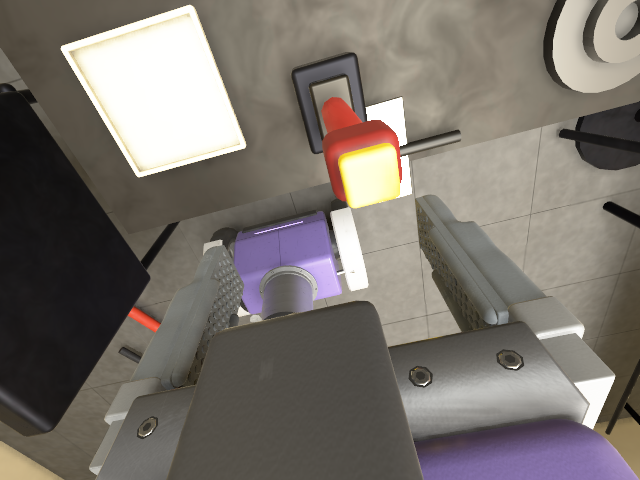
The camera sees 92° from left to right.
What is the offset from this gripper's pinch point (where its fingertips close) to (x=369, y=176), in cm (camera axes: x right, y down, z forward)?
(2.2, -3.3, -0.8)

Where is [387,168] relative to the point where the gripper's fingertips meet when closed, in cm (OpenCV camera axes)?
(3.1, -3.6, -1.0)

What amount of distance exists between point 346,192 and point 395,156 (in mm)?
29

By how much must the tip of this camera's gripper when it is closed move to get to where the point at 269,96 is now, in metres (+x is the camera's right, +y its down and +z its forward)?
(-0.061, -0.172, 0.209)

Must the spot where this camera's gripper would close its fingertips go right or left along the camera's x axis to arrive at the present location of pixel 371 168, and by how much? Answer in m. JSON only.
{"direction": "right", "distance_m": 0.023}

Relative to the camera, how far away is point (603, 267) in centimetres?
157.6

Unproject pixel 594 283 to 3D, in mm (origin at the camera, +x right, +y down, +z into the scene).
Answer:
(1441, 228, 1631)

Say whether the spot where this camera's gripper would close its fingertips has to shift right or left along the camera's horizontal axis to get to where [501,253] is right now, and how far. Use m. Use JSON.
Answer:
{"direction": "right", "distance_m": 0.057}

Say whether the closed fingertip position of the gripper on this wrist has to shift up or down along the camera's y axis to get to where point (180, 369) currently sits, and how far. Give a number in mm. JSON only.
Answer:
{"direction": "down", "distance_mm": 38}

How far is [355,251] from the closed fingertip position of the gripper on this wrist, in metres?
0.871

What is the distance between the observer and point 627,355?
6.495ft

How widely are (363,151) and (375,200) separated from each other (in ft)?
0.083

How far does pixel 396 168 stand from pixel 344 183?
0.085 ft

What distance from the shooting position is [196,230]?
1336 millimetres

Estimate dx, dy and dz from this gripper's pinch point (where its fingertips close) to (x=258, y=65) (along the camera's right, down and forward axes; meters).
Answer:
(-0.071, -0.199, 0.192)

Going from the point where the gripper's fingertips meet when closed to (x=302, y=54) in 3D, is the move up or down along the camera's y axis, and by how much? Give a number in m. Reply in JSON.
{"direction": "up", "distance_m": 0.209}

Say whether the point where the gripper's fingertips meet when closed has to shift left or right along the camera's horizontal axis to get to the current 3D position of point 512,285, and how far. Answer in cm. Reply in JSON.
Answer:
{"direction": "right", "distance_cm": 5.3}

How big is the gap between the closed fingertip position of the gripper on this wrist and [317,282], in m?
0.901

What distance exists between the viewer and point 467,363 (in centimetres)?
6.3

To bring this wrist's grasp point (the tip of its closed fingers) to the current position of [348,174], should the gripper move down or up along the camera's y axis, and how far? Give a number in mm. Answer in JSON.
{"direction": "up", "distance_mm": 34}
